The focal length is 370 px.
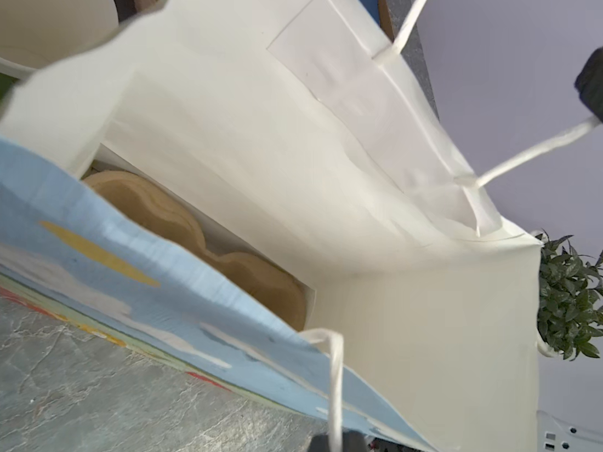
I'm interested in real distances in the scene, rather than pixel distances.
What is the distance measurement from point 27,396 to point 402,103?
30.7cm

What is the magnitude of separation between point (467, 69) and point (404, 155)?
2.099 ft

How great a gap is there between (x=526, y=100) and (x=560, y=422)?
0.486 meters

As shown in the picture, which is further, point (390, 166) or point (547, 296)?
point (547, 296)

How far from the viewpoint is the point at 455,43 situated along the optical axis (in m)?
0.703

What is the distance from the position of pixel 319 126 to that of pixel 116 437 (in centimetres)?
27.8

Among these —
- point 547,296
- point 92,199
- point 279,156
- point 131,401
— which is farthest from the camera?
point 547,296

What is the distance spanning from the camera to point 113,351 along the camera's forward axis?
30.5cm

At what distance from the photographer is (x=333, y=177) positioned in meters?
0.196

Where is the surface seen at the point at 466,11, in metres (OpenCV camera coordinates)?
(0.308, -0.369, 0.681)

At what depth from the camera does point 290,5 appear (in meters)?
0.134

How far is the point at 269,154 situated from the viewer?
199mm

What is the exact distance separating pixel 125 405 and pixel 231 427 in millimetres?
96

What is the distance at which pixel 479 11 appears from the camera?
66.3cm

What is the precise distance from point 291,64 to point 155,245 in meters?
0.101

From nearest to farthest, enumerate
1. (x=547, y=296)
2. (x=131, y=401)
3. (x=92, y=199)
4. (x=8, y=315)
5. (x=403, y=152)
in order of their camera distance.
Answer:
1. (x=92, y=199)
2. (x=403, y=152)
3. (x=8, y=315)
4. (x=131, y=401)
5. (x=547, y=296)

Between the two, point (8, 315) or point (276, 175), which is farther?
point (8, 315)

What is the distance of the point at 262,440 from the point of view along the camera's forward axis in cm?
35.9

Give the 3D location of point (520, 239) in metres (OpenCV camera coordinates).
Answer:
(0.112, 0.006, 0.180)

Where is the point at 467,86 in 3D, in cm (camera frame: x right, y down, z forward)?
(31.8, -24.7, 69.3)

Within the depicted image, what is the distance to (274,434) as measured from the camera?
1.205 ft

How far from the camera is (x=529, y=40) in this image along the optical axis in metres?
0.608
